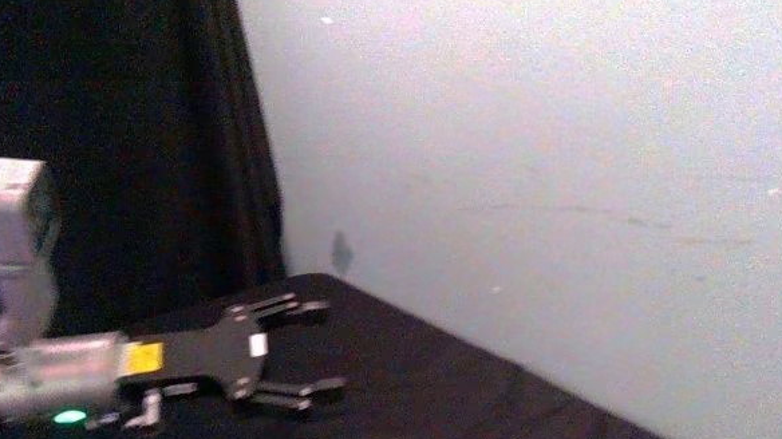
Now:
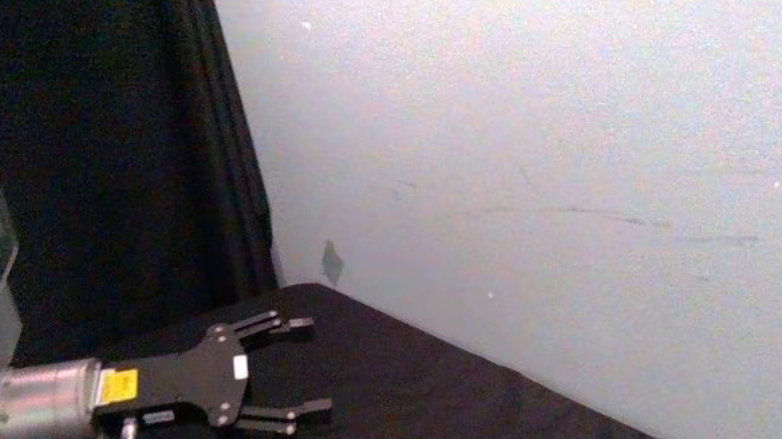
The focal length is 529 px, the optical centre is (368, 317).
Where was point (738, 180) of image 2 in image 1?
[735, 184]
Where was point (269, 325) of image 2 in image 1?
[285, 307]
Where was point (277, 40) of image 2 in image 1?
[297, 35]
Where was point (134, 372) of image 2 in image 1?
[158, 346]
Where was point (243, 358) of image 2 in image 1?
[260, 336]
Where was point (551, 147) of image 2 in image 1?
[559, 148]
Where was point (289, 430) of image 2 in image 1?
[302, 405]
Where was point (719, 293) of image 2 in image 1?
[714, 292]
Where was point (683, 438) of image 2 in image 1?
[675, 431]
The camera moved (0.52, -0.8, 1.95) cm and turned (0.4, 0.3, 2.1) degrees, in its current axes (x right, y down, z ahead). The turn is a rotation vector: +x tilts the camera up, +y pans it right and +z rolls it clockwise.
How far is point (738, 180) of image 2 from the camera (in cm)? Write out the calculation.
Same point in image 1: (735, 184)
Lens distortion: small
Corrected for the turn = (735, 184) rotated by (-0.4, -0.3, -2.1) degrees = (725, 175)
Disparity in x = 725 - 738 = -13 px
Pixels from centre = 725 - 368 = 357 px
Depth = (focal length * move right - pixels from centre * move ahead) / disparity = (529 * 0.52 - 357 * 1.95) / (-13) = (275.08 - 696.15) / (-13) = -421.07 / (-13) = 32.4 cm
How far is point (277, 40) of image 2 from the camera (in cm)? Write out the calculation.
Same point in image 1: (297, 35)
Lens distortion: small
Corrected for the turn = (297, 35) rotated by (-0.4, -0.3, -2.1) degrees = (284, 42)
Disparity in x = 284 - 277 = 7 px, too small to triangulate
Depth: about 72.0 cm
